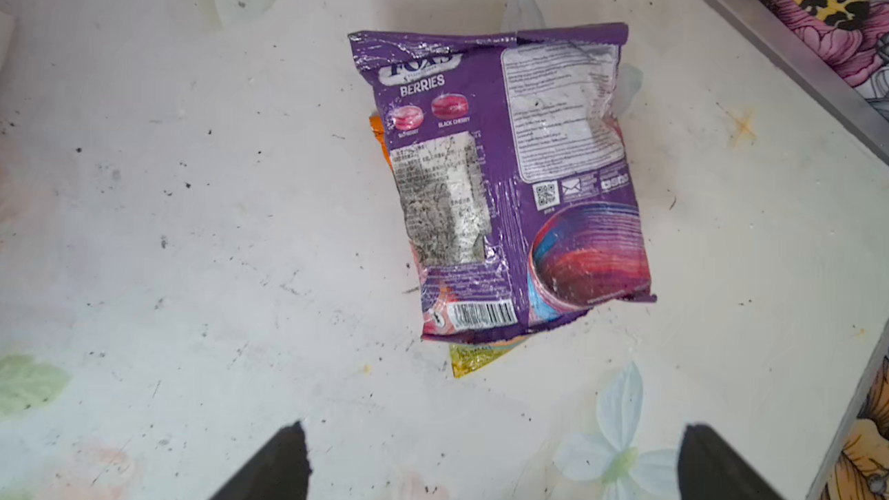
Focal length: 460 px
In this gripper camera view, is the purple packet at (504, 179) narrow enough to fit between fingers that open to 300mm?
yes
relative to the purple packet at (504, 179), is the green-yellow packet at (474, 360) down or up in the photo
down
